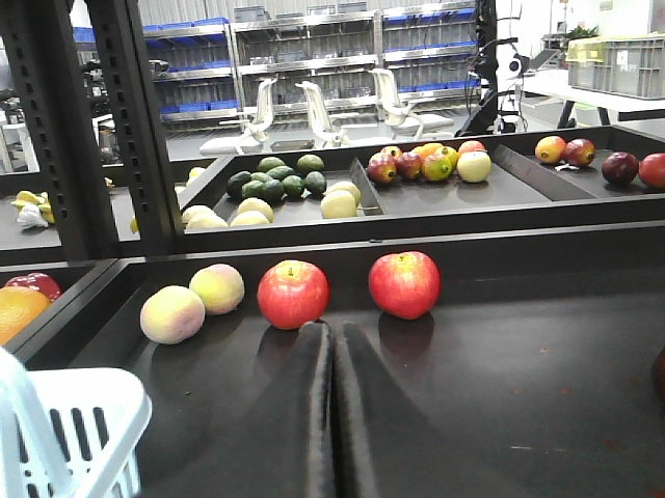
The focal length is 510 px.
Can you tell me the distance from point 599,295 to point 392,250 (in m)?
0.292

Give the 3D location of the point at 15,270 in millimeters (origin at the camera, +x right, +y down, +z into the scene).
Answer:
(-511, 58, 849)

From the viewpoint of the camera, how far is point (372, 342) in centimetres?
67.4

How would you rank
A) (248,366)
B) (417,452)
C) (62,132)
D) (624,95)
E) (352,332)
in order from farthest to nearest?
(624,95)
(62,132)
(248,366)
(352,332)
(417,452)

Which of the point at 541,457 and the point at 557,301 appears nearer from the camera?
the point at 541,457

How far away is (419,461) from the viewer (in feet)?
0.215

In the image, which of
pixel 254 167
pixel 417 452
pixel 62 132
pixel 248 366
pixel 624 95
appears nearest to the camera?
pixel 417 452

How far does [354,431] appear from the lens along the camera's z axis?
79 mm

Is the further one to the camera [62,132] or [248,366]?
[62,132]

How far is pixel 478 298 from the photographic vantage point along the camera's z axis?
74.2cm

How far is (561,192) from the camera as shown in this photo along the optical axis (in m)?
1.086

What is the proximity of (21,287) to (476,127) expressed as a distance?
210.1 cm

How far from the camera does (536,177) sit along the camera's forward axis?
1.230 m

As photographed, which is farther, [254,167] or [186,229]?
[254,167]

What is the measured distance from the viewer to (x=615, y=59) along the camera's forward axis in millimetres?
2190

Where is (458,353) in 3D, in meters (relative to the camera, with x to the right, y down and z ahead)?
(0.156, 0.143, 0.620)

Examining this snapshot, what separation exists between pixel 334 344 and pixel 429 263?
23.63 inches

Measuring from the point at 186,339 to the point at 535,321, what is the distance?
1.543 ft

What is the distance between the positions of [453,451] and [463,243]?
2.430 ft

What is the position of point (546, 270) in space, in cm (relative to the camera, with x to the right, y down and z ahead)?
(33.4, 5.5, 79.6)

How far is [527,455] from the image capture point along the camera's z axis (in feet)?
1.523

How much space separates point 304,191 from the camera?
1398mm

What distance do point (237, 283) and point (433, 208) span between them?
21.27 inches
